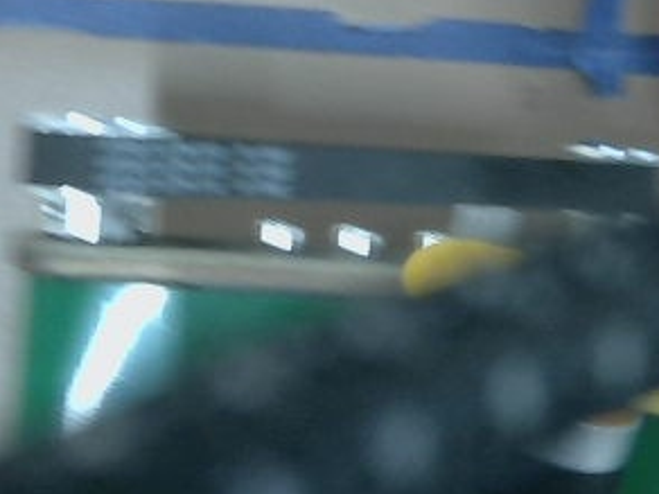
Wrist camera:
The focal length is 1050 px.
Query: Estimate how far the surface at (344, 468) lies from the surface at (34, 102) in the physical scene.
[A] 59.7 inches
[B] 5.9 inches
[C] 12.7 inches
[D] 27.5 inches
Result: [B]
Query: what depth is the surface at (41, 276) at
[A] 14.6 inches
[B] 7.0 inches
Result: [B]
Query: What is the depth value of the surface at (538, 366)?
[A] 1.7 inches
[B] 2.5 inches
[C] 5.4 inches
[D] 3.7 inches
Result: [C]
